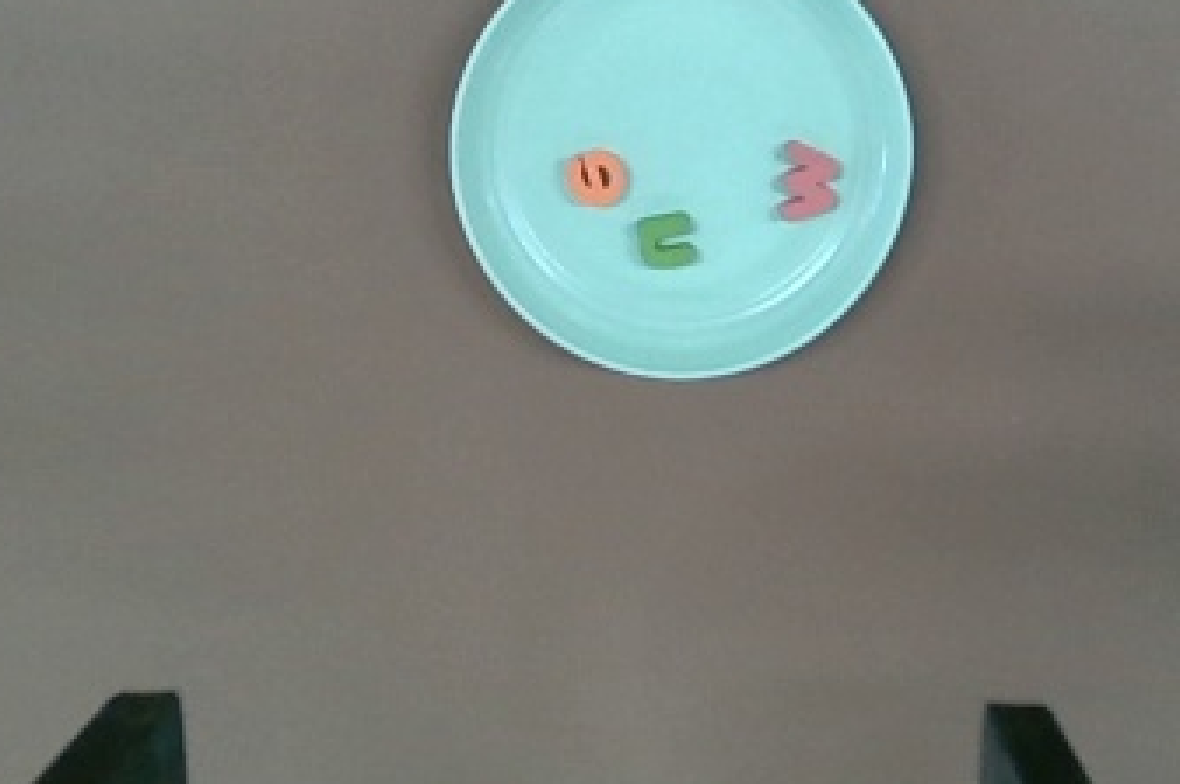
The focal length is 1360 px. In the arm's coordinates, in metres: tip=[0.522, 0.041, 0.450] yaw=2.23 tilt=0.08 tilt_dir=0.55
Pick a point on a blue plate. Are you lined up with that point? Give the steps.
Blue plate: at (681, 127)
Spot straight below the gripper: (658, 180)
Offset right in the picture ≈ 0.011 m
Offset up in the picture ≈ 0.023 m
Picture right, in the arm's axes = (cos(yaw), sin(yaw)) = (cos(2.23), sin(2.23)) = (-0.612, 0.790)
Picture up, in the arm's axes = (-sin(yaw), cos(yaw)) = (-0.790, -0.612)
Move = offset right × picture right + offset up × picture up = 0.011 × (-0.612, 0.790) + 0.023 × (-0.790, -0.612) = (-0.025, -0.005) m
Goal = tip + move = (0.522, 0.041) + (-0.025, -0.005) = (0.497, 0.036) m
Length of the move = √((-0.025)² + (-0.005)²) = 0.025 m
Lined up (within 0.02 m)? 0.025 ≥ 0.02, so no
